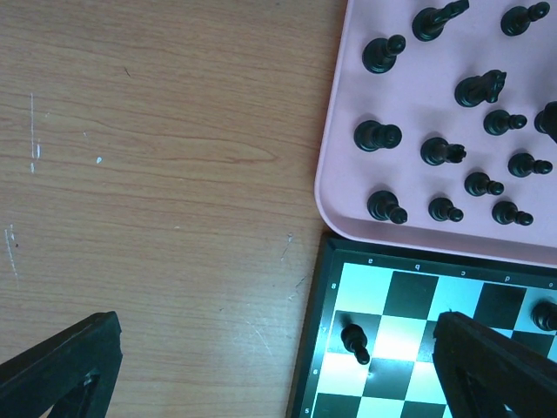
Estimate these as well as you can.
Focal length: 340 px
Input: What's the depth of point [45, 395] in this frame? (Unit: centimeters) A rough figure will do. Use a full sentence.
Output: From the viewpoint of this photo, point [45, 395] is 7 centimeters away.
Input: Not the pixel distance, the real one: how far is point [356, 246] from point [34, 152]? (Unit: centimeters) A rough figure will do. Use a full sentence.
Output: A straight line from point [356, 246] to point [34, 152] would be 21 centimeters long.
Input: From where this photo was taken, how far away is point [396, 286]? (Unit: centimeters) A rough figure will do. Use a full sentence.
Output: The depth of point [396, 286] is 22 centimeters.
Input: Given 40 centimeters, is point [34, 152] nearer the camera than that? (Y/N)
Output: Y
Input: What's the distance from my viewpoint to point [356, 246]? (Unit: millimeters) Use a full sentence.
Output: Point [356, 246] appears at a camera distance of 214 millimeters.
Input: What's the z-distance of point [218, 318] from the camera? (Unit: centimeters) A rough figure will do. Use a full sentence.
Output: Seen from the camera, point [218, 318] lies at a depth of 23 centimeters.
